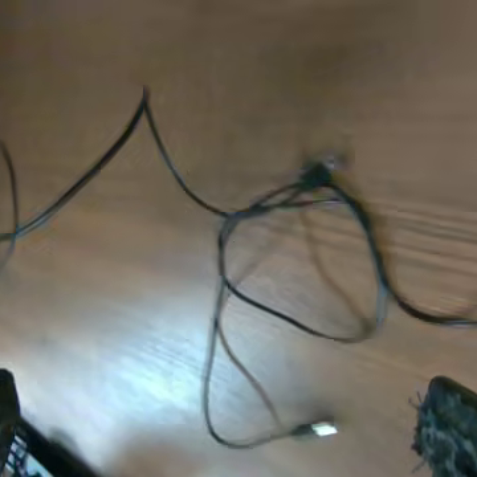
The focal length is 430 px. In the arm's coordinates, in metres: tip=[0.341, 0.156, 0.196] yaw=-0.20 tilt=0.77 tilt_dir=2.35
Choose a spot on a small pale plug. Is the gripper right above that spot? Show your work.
Small pale plug: at (321, 427)
Where the gripper would land: (441, 288)
Gap right in the image ≈ -0.077 m
Gap up in the image ≈ -0.108 m
Image right, in the arm's axes = (cos(yaw), sin(yaw)) = (cos(-0.20), sin(-0.20)) = (0.980, -0.199)
Image up, in the arm's axes = (-sin(yaw), cos(yaw)) = (0.199, 0.980)
Move = gap right · image right + gap up · image up = -0.077 · (0.980, -0.199) + (-0.108) · (0.199, 0.980) = (-0.097, -0.091) m
Goal = tip + move = (0.341, 0.156) + (-0.097, -0.091) = (0.244, 0.065) m
Length of the move = √((-0.097)² + (-0.091)²) = 0.133 m
Lined up (within 0.02 m)? 0.133 ≥ 0.02, so no
